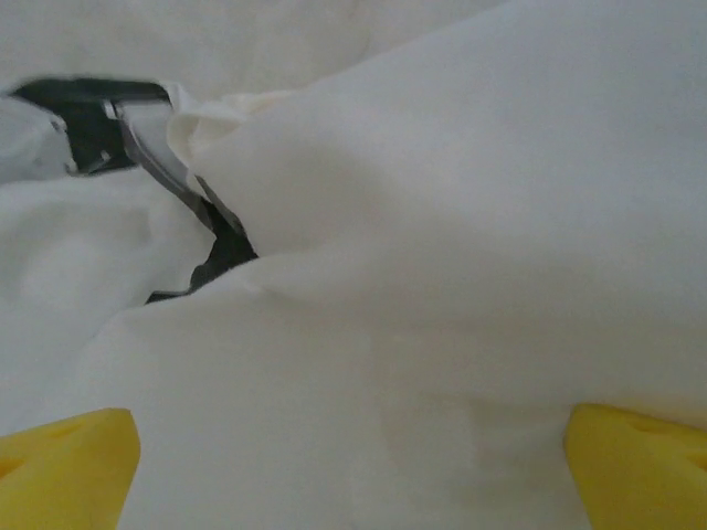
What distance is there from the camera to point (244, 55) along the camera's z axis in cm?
29.6

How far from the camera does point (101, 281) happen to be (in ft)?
0.741

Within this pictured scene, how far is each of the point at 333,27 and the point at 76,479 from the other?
1.151 feet

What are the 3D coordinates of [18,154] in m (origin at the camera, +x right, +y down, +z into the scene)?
(-0.168, -0.058, 0.219)

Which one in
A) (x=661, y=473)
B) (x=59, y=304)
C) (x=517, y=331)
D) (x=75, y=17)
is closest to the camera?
(x=661, y=473)

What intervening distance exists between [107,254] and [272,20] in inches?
8.05

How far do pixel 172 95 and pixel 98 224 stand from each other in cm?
9.0

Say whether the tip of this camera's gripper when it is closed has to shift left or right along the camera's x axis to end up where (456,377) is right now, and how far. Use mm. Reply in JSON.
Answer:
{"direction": "right", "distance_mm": 25}

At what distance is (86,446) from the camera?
0.078 m

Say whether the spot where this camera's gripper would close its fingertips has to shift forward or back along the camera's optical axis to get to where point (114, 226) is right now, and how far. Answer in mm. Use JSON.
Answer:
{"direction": "forward", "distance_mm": 142}

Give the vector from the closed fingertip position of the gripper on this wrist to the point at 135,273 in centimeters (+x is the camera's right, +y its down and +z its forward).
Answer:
(-11.5, -3.1, 14.1)

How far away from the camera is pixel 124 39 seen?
0.257 meters

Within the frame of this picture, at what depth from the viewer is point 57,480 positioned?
0.070 m

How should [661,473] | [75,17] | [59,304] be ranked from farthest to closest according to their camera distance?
[75,17], [59,304], [661,473]

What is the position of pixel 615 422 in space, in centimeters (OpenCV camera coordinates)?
(5.0, 2.9, 7.9)

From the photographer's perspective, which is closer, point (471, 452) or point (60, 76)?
point (471, 452)

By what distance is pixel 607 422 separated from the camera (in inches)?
3.17

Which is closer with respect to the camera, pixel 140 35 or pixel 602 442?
pixel 602 442

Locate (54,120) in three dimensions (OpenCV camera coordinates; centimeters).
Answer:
(-15.7, -7.8, 23.0)

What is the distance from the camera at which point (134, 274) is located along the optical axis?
9.18 inches

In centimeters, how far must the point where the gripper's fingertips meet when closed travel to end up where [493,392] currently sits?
3.4

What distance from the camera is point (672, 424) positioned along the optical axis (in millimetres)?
78

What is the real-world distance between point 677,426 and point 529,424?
0.092ft

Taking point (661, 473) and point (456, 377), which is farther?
point (456, 377)

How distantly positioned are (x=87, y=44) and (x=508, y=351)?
280 millimetres

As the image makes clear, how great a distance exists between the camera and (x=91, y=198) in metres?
0.232

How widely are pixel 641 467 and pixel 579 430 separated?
0.018 metres
